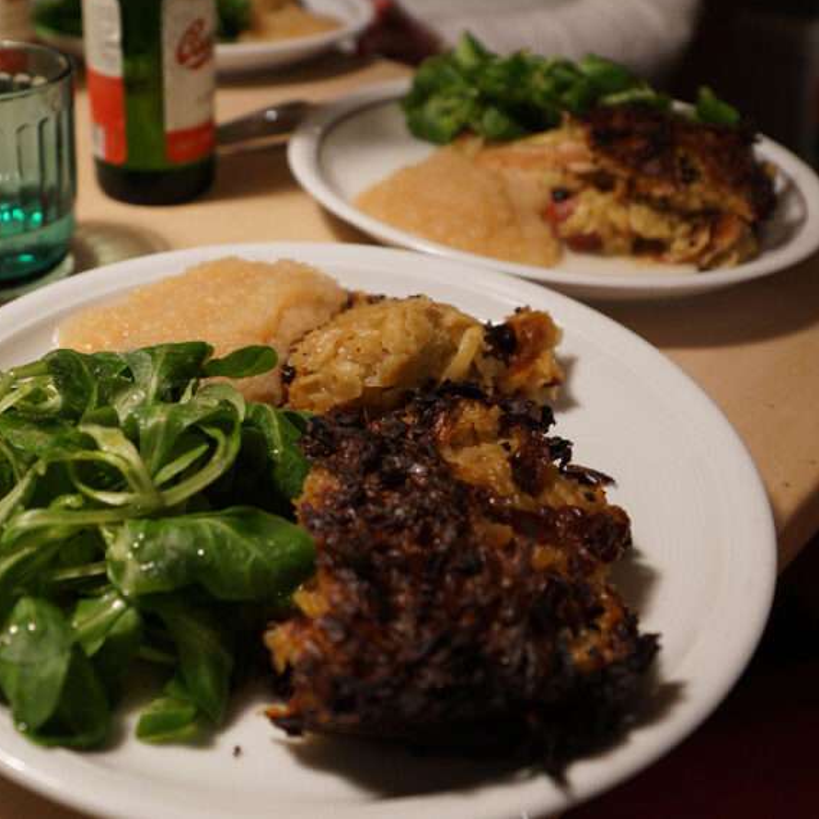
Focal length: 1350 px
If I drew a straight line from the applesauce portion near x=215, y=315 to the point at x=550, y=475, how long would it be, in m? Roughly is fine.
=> ~0.13 metres
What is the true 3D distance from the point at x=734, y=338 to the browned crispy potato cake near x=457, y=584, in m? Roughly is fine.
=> ~0.23 metres
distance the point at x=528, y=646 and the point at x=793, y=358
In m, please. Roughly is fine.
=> ~0.23 metres
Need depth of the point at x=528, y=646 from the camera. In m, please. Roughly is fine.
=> ~0.32 metres
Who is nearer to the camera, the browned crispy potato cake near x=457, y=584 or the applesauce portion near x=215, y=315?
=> the browned crispy potato cake
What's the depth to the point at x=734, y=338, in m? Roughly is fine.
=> ~0.52 metres
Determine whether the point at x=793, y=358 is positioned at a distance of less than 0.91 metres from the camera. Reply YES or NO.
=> YES
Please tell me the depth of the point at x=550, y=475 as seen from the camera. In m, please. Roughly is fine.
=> ~0.38 metres
